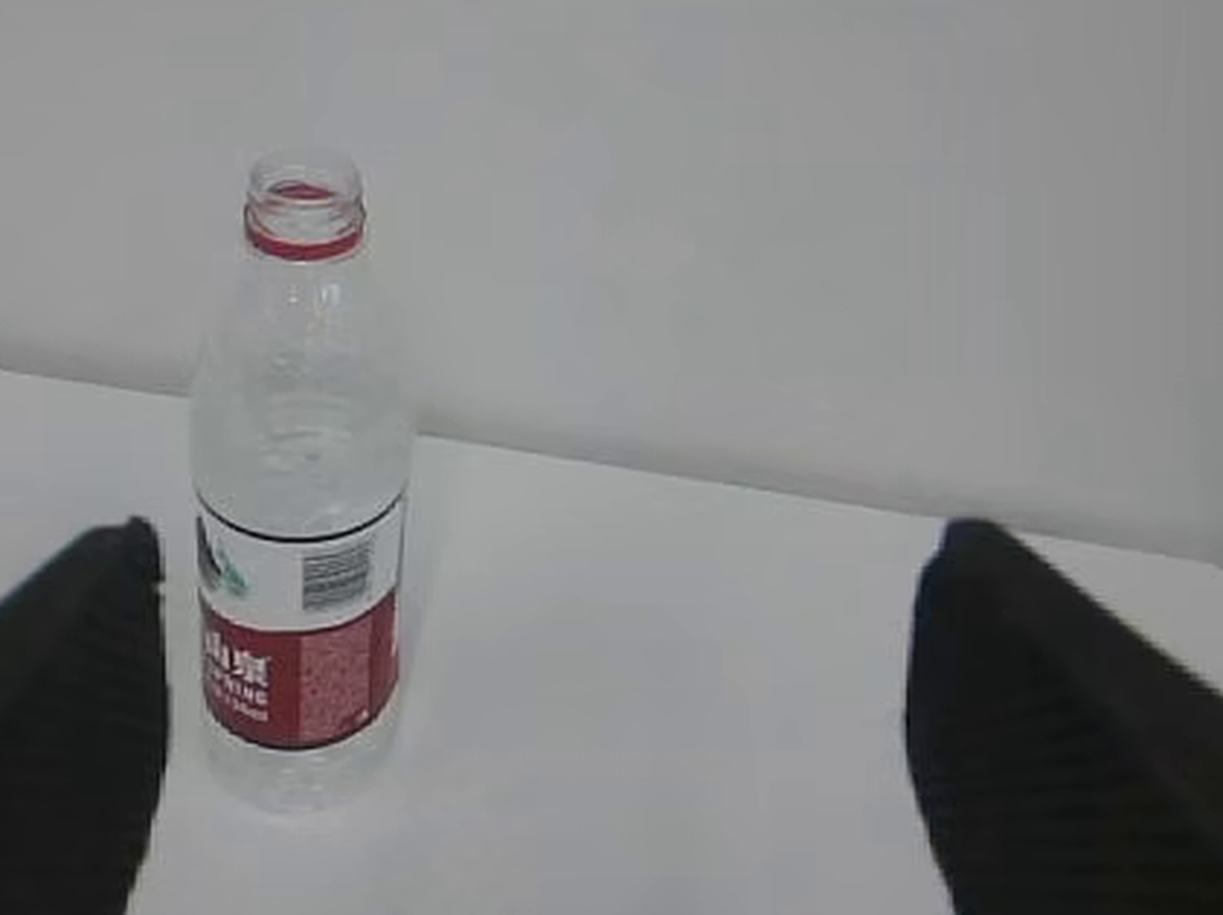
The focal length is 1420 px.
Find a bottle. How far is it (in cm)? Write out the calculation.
Position in the image: (300, 431)
Edges: (196, 480), (405, 480)
Span in pixels = 405 − 196 = 209 px
True span ≈ 5.9 cm
Distance from the camera = focal length × true span / span in pixels = 1420 × 5.9 / 209 = 40.1 cm
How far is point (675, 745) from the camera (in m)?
0.503
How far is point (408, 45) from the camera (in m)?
0.549
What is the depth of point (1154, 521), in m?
0.622
